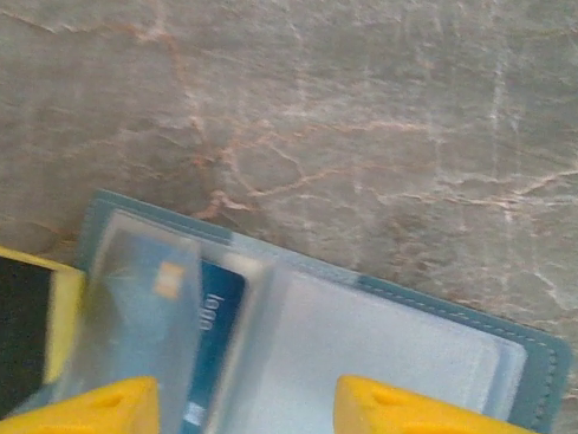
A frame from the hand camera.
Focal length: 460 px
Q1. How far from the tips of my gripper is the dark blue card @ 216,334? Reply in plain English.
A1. My estimate: 6.0 centimetres.

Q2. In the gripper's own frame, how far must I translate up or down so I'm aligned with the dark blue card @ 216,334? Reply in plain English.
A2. Move the gripper 2.7 centimetres down.

